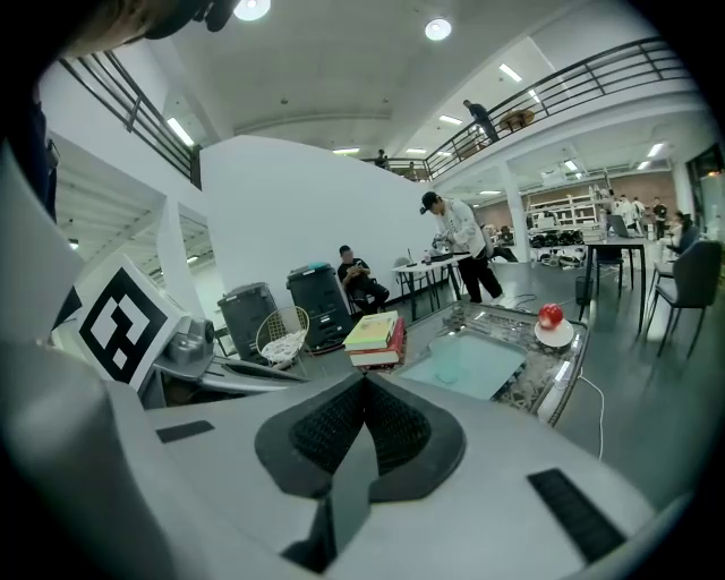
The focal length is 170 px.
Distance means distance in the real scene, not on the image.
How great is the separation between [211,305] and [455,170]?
720.9 cm

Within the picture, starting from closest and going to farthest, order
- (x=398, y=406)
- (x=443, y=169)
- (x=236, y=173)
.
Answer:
(x=398, y=406) < (x=236, y=173) < (x=443, y=169)

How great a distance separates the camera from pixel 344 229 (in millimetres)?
2668

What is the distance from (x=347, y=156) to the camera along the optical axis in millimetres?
2600

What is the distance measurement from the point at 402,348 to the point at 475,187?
19.167 feet

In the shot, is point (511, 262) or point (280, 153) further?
point (511, 262)

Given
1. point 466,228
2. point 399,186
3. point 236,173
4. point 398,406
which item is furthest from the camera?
point 399,186

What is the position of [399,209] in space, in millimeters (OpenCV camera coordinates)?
(683, -1550, 3059)

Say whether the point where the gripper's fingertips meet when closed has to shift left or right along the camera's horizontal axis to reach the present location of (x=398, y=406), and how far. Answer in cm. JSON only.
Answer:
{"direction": "right", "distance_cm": 2.3}

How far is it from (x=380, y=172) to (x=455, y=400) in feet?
11.841

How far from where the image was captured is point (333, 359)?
1855 millimetres

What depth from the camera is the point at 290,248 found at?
2.394 meters

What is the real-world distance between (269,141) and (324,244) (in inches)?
82.60

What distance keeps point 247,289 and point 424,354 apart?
6.168 ft

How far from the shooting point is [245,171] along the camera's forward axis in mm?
2063

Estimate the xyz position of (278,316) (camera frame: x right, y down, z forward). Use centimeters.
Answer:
(-109.2, 34.2, 204.0)

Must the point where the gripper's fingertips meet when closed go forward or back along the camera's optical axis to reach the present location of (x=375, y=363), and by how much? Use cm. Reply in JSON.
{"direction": "forward", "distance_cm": 42.8}

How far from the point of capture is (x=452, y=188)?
420.8 centimetres

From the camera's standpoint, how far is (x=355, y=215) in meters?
2.719

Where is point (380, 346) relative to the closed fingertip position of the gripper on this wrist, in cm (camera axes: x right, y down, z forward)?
(6.0, 12.8, 42.7)

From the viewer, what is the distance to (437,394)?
0.229 ft

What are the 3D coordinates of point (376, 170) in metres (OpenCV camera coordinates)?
(0.245, -2.247, 2.831)

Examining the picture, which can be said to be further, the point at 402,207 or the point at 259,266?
the point at 402,207

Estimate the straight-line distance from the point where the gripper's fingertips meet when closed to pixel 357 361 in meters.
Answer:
0.487

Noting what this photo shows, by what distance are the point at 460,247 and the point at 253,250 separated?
2780 mm

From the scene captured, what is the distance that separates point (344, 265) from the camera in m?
2.621

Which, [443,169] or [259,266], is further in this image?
[443,169]
